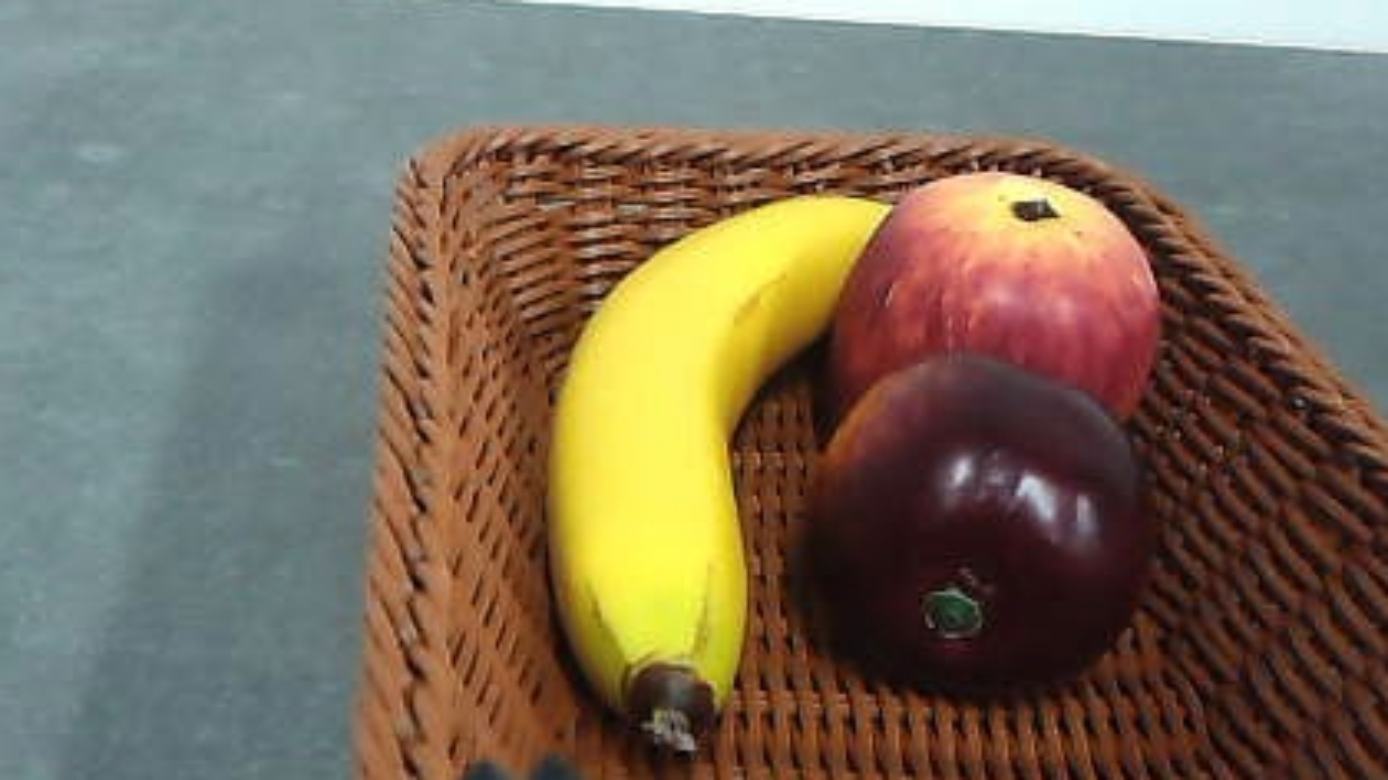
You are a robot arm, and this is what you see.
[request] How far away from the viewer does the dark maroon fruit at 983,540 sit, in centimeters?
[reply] 27.0
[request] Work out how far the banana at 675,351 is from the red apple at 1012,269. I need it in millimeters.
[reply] 72
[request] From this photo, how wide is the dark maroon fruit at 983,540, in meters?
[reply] 0.060
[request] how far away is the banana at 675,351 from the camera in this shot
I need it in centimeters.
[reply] 31.9
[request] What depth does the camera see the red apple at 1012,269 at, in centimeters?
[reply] 31.5
